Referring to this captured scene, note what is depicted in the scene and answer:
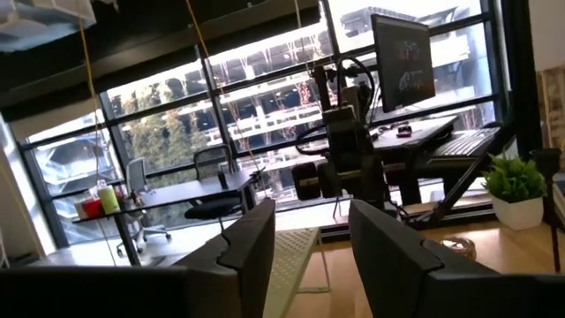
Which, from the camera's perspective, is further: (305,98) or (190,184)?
(305,98)

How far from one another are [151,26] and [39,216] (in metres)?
2.995

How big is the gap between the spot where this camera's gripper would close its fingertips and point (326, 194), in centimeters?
36.8

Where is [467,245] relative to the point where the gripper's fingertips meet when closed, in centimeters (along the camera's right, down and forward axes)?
(33.7, 13.9, 43.0)

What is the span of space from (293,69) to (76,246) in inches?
154.76

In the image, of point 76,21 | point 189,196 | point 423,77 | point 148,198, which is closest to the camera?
point 423,77

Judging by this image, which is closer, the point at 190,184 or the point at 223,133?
the point at 190,184

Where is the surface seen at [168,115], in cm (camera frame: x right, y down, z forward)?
(-149.8, -59.7, 364.6)

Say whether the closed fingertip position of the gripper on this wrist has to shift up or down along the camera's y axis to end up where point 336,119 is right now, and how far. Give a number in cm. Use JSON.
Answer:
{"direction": "up", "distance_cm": 9.2}

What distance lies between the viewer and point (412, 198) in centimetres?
106.1

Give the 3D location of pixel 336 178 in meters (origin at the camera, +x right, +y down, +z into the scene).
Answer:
(0.082, 0.027, 0.456)

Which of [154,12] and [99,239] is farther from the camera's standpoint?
[99,239]

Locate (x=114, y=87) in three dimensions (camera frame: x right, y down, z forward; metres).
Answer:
(-2.174, -0.941, 3.605)

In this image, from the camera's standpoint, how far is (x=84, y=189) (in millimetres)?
3954

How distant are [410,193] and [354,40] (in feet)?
8.456

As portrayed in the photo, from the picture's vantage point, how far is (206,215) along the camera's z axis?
2.536 m

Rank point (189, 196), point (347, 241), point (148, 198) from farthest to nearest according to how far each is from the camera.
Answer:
point (148, 198) → point (189, 196) → point (347, 241)

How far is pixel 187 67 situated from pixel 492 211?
351.9 centimetres

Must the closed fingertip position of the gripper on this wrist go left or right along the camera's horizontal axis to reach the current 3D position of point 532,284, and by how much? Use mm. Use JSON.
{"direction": "right", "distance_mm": 21}

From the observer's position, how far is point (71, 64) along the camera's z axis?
3.430 meters

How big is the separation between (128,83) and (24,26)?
40.76 inches

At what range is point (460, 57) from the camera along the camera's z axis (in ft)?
9.956

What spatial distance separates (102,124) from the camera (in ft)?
12.287

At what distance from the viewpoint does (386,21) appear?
3.605 feet

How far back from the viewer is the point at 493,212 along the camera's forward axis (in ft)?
2.201

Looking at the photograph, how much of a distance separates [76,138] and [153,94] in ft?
4.211

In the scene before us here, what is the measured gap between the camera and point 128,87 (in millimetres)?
3650
